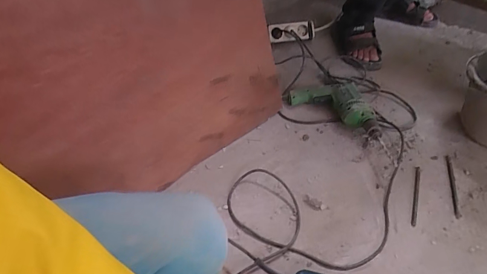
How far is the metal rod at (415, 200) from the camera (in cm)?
70.4
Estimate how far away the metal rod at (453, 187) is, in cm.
73.0
